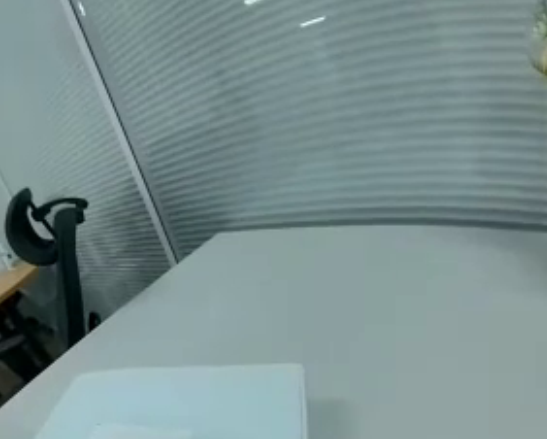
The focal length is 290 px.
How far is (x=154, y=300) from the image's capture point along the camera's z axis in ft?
1.69

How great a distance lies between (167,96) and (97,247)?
0.75 meters

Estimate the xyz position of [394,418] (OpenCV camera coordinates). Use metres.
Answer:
(0.120, 0.164, 0.228)

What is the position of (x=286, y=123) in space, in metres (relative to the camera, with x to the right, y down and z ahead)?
(0.030, -0.201, 0.656)

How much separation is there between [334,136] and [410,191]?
0.584ft

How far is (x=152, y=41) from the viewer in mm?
679

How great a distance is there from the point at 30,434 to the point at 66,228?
0.39 metres

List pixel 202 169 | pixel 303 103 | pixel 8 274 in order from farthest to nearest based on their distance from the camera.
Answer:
pixel 8 274, pixel 202 169, pixel 303 103

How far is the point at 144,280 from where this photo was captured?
1.07 metres

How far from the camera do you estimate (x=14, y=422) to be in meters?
0.24

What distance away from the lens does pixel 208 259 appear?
0.65 meters

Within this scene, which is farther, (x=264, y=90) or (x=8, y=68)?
(x=8, y=68)

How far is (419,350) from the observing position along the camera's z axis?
0.30 meters

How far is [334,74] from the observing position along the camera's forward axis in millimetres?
585

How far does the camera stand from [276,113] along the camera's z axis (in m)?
0.66

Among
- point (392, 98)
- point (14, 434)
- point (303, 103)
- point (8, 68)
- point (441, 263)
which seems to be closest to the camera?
point (14, 434)

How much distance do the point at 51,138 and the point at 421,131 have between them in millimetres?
1163

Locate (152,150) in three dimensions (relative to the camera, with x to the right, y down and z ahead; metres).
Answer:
(-0.329, -0.209, 0.814)

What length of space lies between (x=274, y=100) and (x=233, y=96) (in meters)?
0.10

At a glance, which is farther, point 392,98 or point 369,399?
point 392,98

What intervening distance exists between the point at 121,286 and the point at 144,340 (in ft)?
2.99

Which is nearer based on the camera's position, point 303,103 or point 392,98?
point 392,98

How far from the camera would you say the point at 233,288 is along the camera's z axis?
0.50 meters
